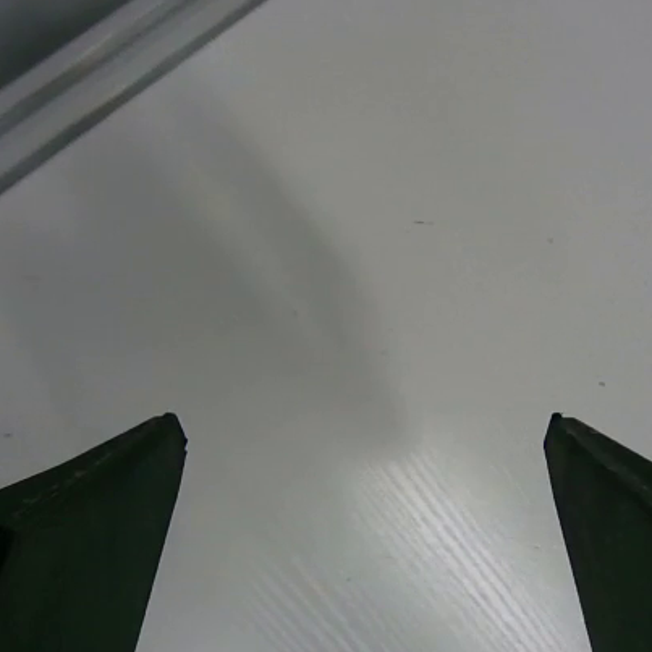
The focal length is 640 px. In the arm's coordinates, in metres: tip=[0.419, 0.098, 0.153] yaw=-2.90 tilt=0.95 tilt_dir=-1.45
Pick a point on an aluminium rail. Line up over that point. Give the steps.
Aluminium rail: pixel (62, 91)
Spot straight below the gripper: (320, 411)
Error right in the image: about -0.120 m
Error up in the image: about 0.150 m
Image right, in the arm's axes = (cos(yaw), sin(yaw)) = (cos(-2.90), sin(-2.90)) = (-0.971, -0.239)
Image up, in the arm's axes = (-sin(yaw), cos(yaw)) = (0.239, -0.971)
Move = error right * image right + error up * image up = -0.120 * (-0.971, -0.239) + 0.150 * (0.239, -0.971) = (0.152, -0.117) m
Goal = tip + move = (0.419, 0.098) + (0.152, -0.117) = (0.571, -0.019) m
Length of the move = sqrt(0.152^2 + (-0.117)^2) = 0.192 m
Lined up already (within 0.02 m)? 0.192 >= 0.02, so no
